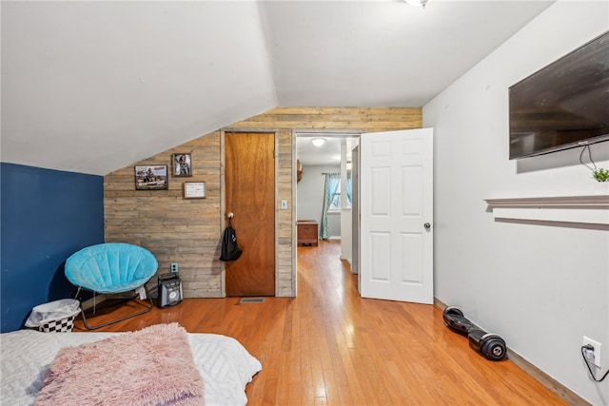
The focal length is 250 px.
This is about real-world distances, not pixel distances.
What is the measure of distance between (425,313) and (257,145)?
2708mm

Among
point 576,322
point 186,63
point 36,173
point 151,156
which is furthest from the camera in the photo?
point 151,156

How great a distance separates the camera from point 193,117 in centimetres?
264

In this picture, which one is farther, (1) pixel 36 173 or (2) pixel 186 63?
(1) pixel 36 173

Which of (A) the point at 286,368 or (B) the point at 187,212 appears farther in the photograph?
(B) the point at 187,212

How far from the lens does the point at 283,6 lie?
1.57m

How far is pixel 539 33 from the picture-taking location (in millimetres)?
1646

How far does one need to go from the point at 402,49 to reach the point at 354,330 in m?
2.45

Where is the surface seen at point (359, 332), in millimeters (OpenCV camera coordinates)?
(493, 1166, 2256)

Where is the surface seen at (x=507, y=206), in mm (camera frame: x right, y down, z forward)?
(1514, 28, 1866)

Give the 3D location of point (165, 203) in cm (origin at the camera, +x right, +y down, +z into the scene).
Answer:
(-172, 0, 309)

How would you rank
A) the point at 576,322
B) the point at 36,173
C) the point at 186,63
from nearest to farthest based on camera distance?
the point at 576,322 < the point at 186,63 < the point at 36,173

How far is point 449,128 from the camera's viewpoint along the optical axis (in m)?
2.62

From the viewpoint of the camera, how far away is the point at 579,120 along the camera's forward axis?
1.35 m

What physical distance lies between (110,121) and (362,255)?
2.87 metres

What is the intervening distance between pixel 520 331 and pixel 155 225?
367 cm

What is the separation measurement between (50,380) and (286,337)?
1474 mm

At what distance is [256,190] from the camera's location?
316 centimetres

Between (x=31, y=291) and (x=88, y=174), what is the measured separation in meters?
1.29

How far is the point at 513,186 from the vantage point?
1.85 m

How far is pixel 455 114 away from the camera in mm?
2521

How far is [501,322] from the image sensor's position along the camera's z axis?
194cm

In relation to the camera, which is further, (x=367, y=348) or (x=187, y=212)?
(x=187, y=212)
